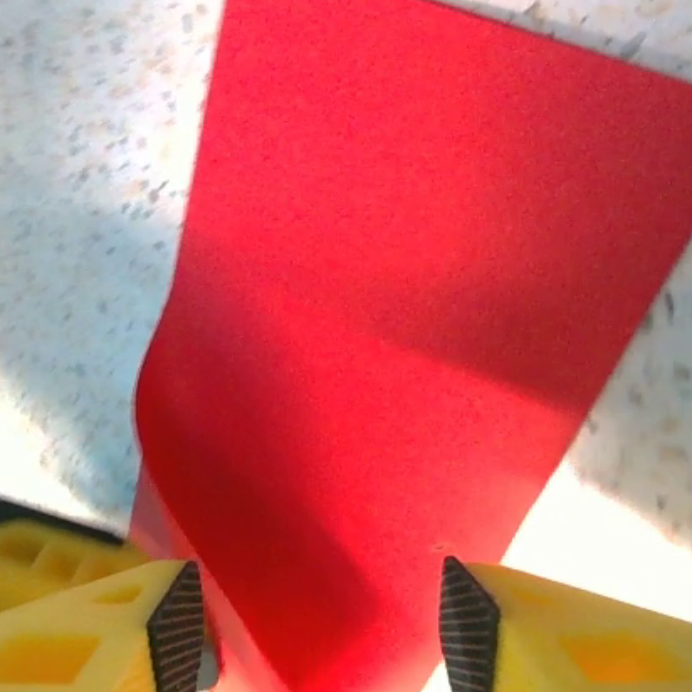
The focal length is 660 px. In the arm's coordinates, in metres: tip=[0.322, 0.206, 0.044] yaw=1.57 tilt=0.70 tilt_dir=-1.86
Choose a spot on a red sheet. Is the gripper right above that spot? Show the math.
Red sheet: at (447, 205)
Going straight down, the gripper lands at: (450, 490)
Offset right in the image ≈ -0.003 m
Offset up in the image ≈ 0.051 m
Image right, in the arm's axes = (cos(yaw), sin(yaw)) = (cos(1.57), sin(1.57)) = (0.001, 1.000)
Image up, in the arm's axes = (-sin(yaw), cos(yaw)) = (-1.000, 0.001)
Move = offset right * image right + offset up * image up = -0.003 * (0.001, 1.000) + 0.051 * (-1.000, 0.001) = (-0.051, -0.003) m
New position = tip + move = (0.322, 0.206) + (-0.051, -0.003) = (0.271, 0.203) m
Distance to move = sqrt((-0.051)^2 + (-0.003)^2) = 0.051 m
Lined up (within 0.02 m)? 0.051 >= 0.02, so no
